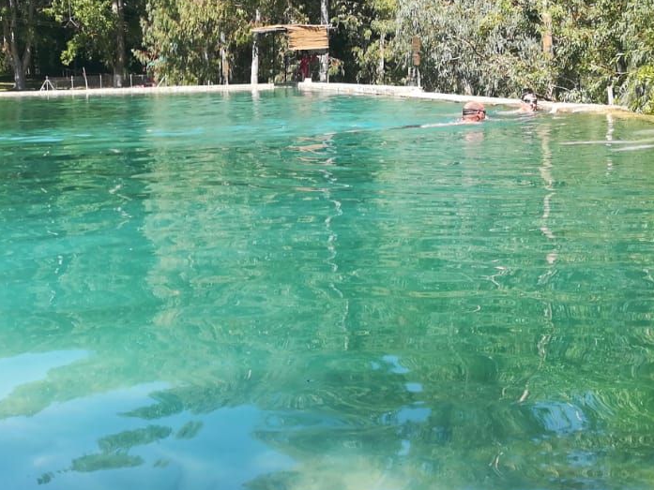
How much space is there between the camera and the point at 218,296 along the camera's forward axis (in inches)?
301

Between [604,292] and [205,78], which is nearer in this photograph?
[604,292]

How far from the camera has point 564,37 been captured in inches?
1277

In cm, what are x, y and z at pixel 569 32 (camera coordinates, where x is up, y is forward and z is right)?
(602, 3206, 674)

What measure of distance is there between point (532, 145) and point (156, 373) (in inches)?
556

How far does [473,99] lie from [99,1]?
3186 centimetres

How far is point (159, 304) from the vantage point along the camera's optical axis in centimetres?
743

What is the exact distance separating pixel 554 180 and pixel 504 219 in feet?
11.0

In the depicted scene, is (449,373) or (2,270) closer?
(449,373)

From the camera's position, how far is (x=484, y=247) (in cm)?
952

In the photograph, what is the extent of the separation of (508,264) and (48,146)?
15.1 metres

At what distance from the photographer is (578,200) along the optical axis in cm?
1219

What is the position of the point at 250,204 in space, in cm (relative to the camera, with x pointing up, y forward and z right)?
(47, 1255, -88)

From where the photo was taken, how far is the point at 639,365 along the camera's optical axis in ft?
19.8

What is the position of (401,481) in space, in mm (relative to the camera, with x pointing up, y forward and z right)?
(-935, 4361, 286)

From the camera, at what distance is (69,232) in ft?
34.8

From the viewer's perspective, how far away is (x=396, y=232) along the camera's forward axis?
34.0ft

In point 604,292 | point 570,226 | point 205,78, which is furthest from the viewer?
point 205,78

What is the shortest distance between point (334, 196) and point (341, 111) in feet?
57.2

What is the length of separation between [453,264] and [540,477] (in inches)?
174

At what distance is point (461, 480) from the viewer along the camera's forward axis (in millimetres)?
4385

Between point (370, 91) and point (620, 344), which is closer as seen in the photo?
point (620, 344)

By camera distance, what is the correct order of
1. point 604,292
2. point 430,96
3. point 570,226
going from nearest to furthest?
point 604,292
point 570,226
point 430,96
